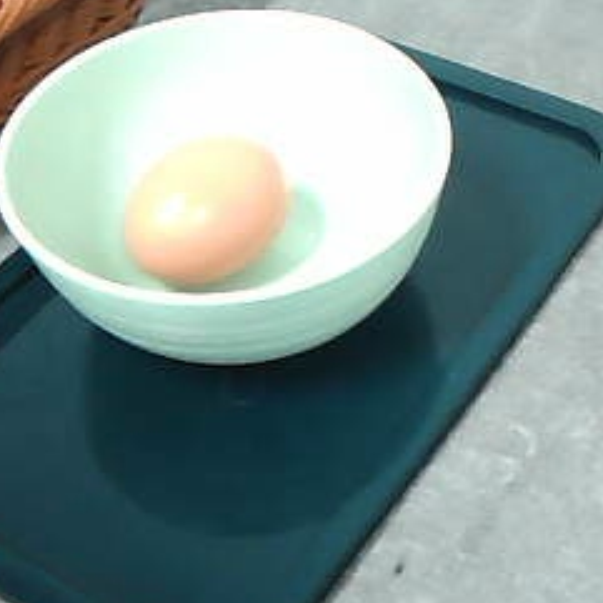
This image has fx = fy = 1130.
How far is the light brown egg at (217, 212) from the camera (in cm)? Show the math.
Physical size ≈ 5.0 cm
Opposite edges: (126, 212), (286, 212)
Size in pixels = 286 − 126 = 160 px
Depth = focal length × physical size ÷ size in pixels = 1130 × 5.0 ÷ 160 = 35.3 cm
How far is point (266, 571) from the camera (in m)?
0.313
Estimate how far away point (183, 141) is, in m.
0.379
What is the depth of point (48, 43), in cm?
42.9
